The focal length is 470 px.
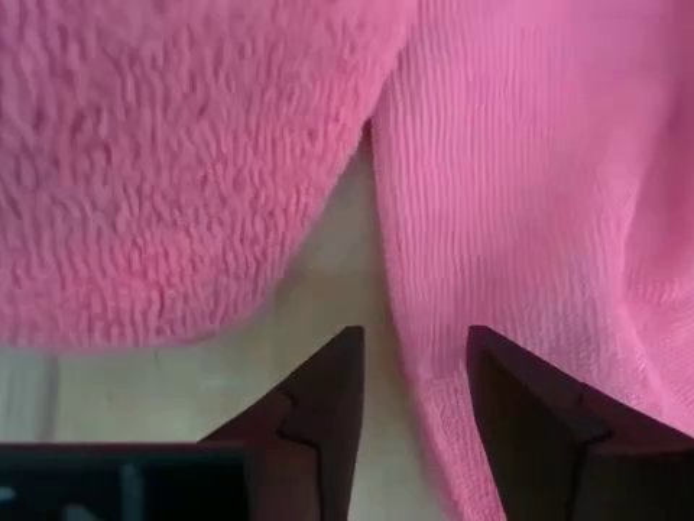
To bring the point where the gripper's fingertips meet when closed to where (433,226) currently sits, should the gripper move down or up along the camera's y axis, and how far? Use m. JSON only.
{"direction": "up", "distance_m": 0.028}

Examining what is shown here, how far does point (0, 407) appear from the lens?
11.0 cm

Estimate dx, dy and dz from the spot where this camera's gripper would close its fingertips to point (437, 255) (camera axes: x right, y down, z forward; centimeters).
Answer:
(0.5, -2.1, 1.2)

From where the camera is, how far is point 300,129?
0.300 ft

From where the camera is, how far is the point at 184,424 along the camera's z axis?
117 mm

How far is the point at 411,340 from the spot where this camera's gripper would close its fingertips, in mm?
11

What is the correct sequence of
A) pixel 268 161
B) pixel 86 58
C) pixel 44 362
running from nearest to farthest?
1. pixel 86 58
2. pixel 268 161
3. pixel 44 362

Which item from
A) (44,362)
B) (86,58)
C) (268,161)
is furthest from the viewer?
(44,362)

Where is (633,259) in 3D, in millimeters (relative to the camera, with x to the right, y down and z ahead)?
(80, 0, 125)

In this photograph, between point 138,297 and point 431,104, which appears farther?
point 431,104

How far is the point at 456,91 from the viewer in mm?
120

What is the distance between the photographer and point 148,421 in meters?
0.115

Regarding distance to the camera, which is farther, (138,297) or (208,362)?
(208,362)

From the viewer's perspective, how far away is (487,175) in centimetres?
12.2

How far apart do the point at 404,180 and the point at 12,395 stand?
0.104 meters

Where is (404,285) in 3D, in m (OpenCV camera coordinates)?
(0.015, 0.006, 0.119)

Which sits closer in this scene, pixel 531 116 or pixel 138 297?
pixel 138 297

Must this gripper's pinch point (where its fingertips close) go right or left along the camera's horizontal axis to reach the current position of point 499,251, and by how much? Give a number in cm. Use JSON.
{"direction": "right", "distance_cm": 2.2}

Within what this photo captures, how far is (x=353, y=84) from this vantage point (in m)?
0.094

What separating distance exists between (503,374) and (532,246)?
0.051 metres

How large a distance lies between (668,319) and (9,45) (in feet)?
0.509

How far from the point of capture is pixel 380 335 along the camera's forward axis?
0.402 ft

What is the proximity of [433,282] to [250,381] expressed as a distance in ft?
0.171

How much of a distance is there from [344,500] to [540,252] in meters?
0.078

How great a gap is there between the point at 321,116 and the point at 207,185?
0.025 metres

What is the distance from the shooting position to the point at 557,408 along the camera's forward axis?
0.215ft

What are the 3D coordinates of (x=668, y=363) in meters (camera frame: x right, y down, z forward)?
(0.092, 0.029, 0.127)
